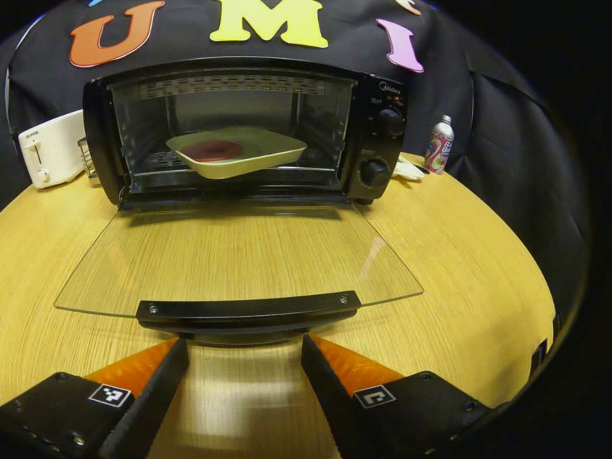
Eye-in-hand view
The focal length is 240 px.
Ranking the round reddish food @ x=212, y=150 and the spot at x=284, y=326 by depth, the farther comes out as the round reddish food @ x=212, y=150.
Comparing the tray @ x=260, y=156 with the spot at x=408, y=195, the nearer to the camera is the tray @ x=260, y=156.
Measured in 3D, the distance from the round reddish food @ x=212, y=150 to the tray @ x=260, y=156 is 2.4 inches.
